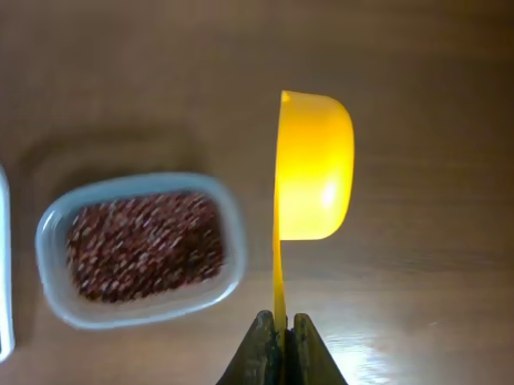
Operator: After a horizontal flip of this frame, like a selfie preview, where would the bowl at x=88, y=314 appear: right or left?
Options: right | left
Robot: right
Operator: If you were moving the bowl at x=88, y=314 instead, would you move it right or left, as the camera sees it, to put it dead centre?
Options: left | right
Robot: right
